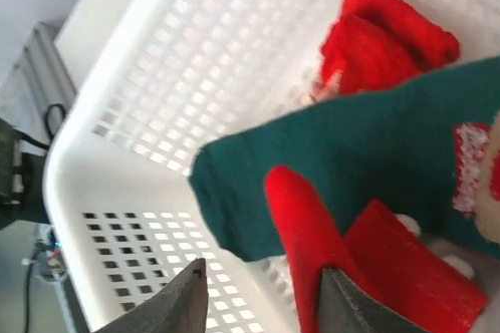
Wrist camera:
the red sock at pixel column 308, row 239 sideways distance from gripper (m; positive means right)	0.016
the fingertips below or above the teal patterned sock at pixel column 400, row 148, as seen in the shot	below
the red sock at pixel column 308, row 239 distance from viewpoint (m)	0.151
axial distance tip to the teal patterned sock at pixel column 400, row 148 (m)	0.077
